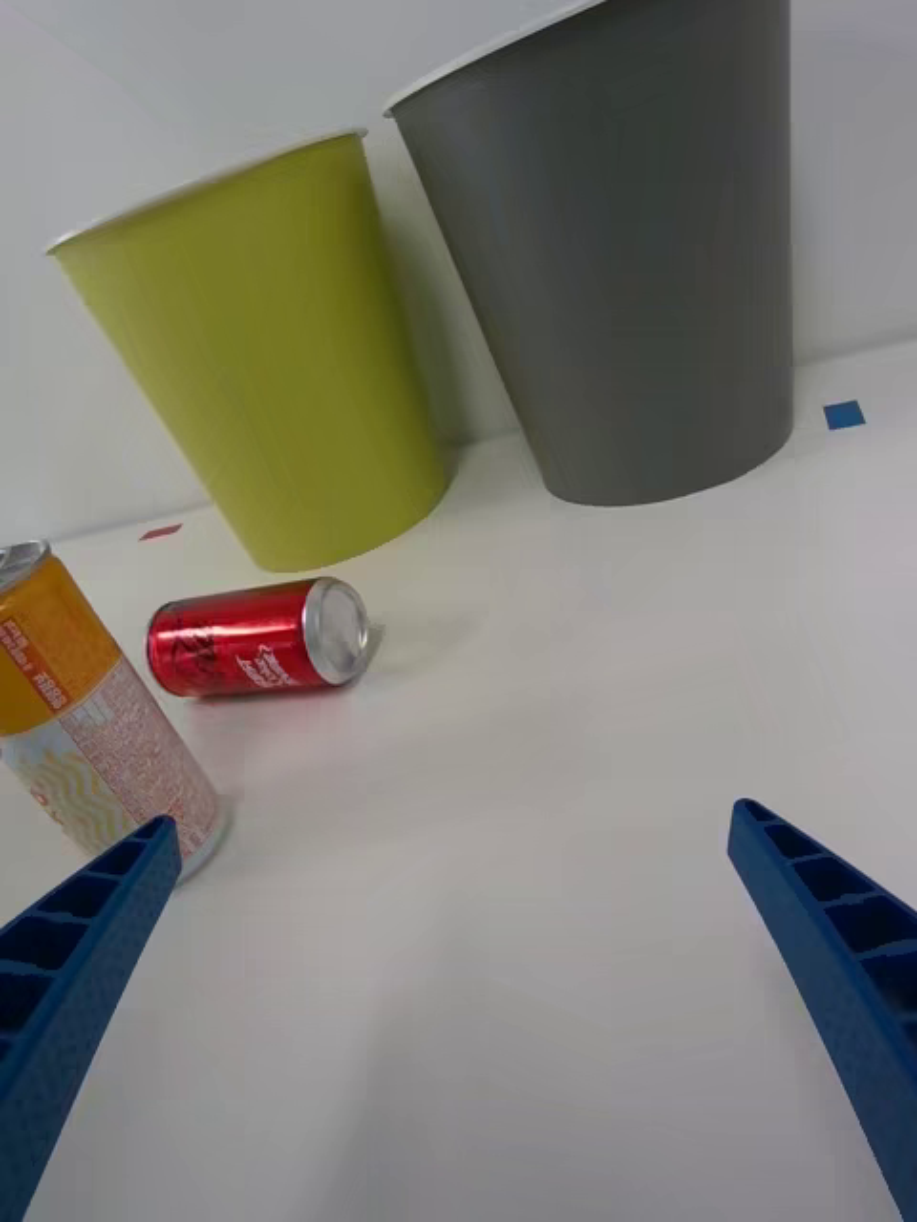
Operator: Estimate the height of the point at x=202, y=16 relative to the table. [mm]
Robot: 322
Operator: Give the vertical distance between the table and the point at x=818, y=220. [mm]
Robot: 92
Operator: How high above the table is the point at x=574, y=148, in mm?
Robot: 182
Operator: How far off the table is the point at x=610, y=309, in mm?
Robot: 111
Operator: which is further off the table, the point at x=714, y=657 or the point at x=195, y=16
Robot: point at x=195, y=16
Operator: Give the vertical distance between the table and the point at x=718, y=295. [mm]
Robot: 101
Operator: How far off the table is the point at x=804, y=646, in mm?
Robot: 0
